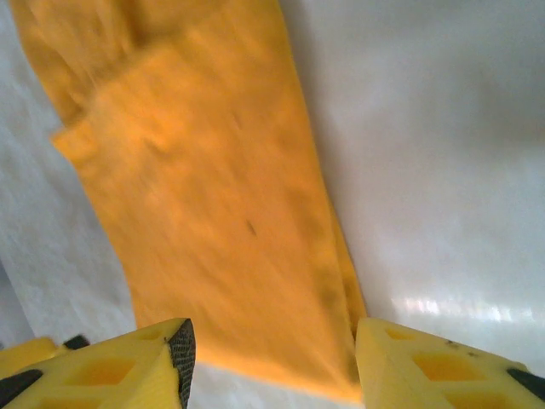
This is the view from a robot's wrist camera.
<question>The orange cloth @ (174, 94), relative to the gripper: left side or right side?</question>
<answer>left</answer>
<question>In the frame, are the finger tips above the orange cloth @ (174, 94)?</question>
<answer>no</answer>
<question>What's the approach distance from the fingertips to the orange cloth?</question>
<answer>4.8 inches</answer>
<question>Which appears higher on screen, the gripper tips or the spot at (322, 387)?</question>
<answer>the gripper tips</answer>
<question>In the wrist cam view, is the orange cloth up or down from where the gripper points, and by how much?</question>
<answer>1.9 inches up</answer>
